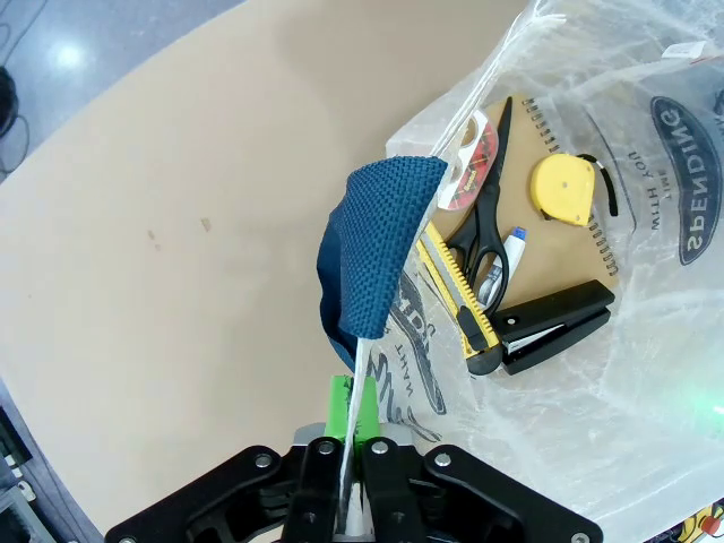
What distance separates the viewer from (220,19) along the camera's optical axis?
1.109 feet

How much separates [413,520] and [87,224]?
1.346 feet

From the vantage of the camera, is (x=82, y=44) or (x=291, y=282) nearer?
(x=291, y=282)

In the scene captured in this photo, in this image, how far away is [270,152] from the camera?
357 millimetres

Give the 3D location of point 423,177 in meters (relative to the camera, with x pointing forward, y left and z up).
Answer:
(0.112, -0.020, 0.029)

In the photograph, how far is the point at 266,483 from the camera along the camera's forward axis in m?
0.09

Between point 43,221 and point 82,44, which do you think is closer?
point 43,221

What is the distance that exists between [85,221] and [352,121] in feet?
0.93

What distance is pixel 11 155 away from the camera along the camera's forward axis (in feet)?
3.79

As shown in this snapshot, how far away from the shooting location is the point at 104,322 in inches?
14.30

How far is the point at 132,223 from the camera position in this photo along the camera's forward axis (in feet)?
1.17

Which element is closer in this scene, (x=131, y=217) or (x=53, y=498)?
(x=131, y=217)

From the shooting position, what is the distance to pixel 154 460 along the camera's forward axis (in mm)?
379

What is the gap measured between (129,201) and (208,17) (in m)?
1.19

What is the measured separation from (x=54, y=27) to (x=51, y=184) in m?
1.48

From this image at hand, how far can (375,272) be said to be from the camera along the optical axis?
11.8 cm

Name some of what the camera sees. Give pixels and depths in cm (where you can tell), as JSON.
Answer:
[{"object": "black stapler", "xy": [554, 322], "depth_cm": 28.8}, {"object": "tape roll", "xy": [475, 158]}, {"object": "yellow tape measure", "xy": [562, 187]}, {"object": "tan notebook", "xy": [554, 242], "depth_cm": 31.2}, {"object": "white pen", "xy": [515, 240]}, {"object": "yellow knife", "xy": [458, 294]}]

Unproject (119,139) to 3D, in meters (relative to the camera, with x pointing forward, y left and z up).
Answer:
(0.348, 0.234, 0.140)
